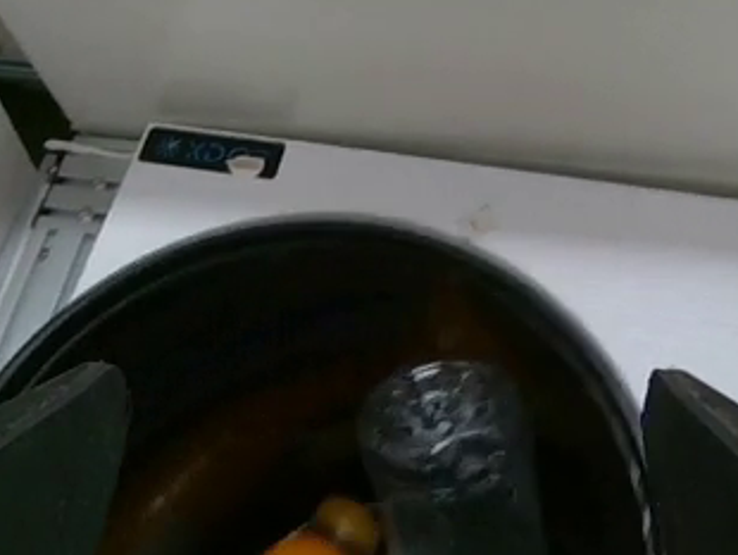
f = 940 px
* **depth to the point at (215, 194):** 69 centimetres
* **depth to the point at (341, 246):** 34 centimetres
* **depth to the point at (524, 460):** 33 centimetres
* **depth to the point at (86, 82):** 70 centimetres
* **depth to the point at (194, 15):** 61 centimetres
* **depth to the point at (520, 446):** 33 centimetres
